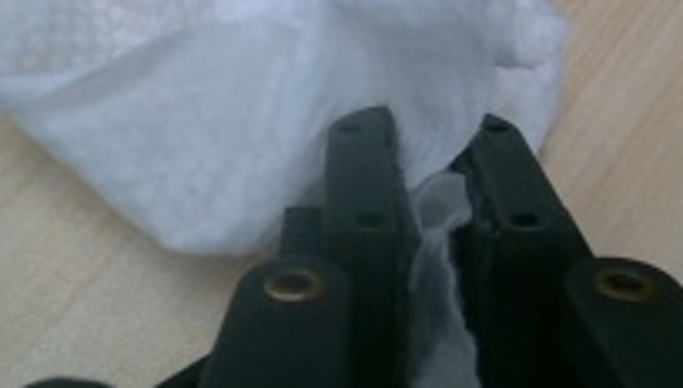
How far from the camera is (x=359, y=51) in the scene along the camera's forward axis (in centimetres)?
9.2

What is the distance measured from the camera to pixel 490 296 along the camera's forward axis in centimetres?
7.3

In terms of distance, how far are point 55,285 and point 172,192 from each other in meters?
0.030

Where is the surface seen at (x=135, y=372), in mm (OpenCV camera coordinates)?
(-28, 25, 103)

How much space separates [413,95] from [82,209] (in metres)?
0.053

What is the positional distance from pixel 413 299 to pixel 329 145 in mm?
20

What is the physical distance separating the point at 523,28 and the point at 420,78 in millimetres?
19

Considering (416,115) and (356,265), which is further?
(416,115)

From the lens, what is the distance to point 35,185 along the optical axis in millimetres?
109

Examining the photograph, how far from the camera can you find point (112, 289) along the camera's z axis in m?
0.106

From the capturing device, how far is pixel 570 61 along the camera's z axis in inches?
5.07

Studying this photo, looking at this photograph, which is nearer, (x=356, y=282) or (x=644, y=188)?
(x=356, y=282)

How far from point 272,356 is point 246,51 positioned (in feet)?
0.149

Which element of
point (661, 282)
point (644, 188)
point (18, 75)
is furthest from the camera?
point (644, 188)

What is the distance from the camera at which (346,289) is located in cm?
6.5

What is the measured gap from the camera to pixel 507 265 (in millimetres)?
72

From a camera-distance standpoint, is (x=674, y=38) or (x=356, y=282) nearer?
(x=356, y=282)

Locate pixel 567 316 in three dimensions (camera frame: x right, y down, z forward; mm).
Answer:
(20, 11, 66)

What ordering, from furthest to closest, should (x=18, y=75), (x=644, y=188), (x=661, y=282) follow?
(x=644, y=188) → (x=18, y=75) → (x=661, y=282)

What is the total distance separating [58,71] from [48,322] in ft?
0.122

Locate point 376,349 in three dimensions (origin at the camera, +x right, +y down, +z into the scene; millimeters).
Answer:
(4, 15, 74)

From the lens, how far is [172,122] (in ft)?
0.291

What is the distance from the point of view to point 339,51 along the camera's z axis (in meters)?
0.092
